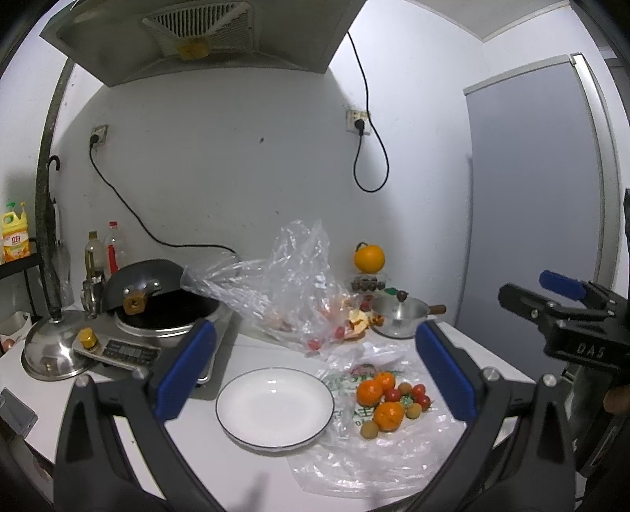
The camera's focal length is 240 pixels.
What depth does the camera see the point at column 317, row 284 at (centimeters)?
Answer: 54.7
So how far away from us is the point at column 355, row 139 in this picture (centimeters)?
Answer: 77.1
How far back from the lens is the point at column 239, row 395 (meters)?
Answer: 0.332
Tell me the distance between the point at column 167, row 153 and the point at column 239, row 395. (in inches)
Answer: 29.6
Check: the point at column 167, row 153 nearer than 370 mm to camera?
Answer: no
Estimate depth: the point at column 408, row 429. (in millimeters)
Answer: 273
